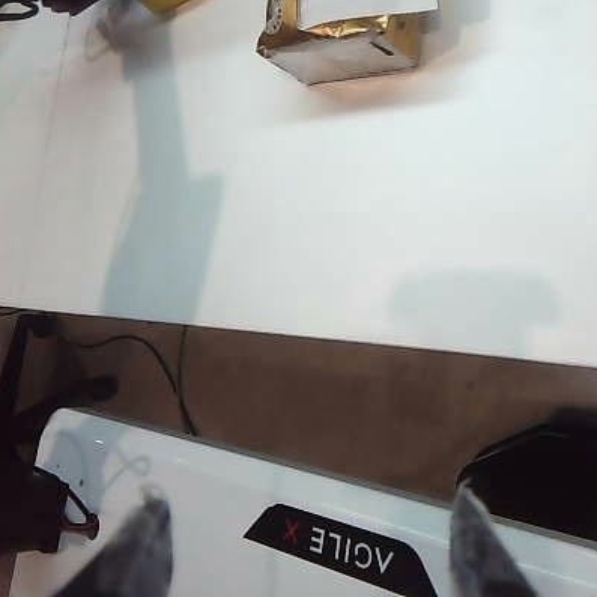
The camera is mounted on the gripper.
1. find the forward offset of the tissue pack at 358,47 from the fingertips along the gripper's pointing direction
35.5 cm
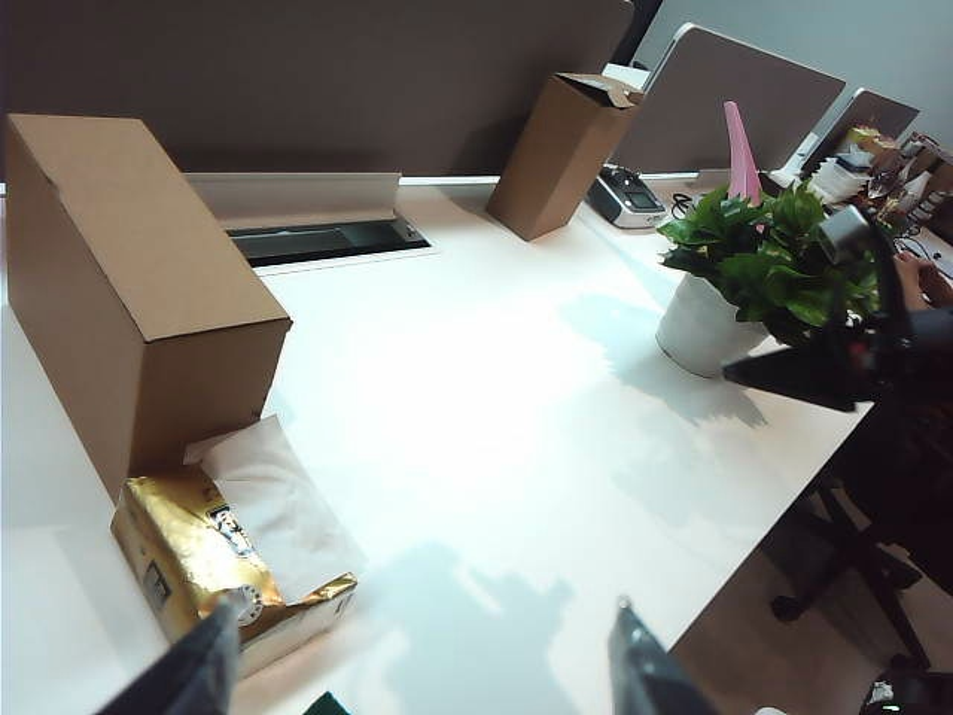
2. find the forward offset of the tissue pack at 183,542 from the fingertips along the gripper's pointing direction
24.4 cm
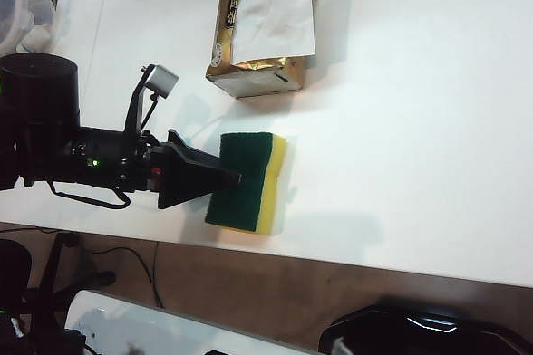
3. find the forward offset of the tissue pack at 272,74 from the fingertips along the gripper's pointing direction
35.2 cm
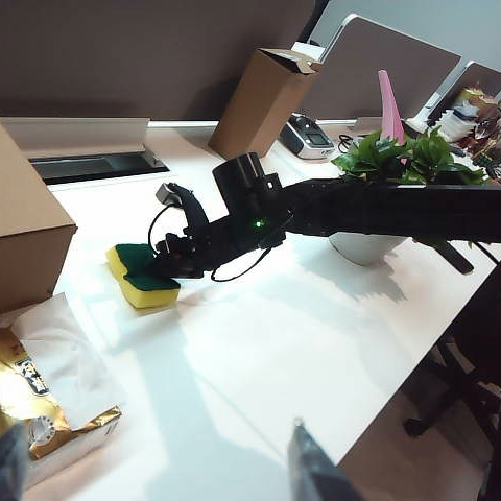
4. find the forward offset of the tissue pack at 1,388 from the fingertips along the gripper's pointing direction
23.3 cm
